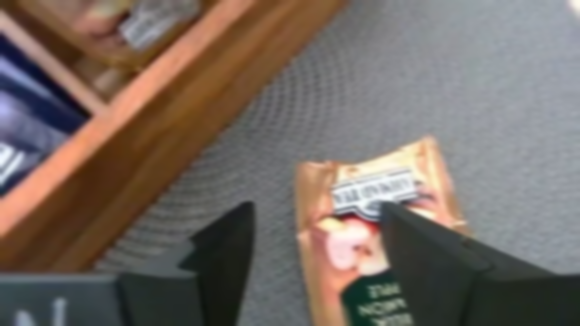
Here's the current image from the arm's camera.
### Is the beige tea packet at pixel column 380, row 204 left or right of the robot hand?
right

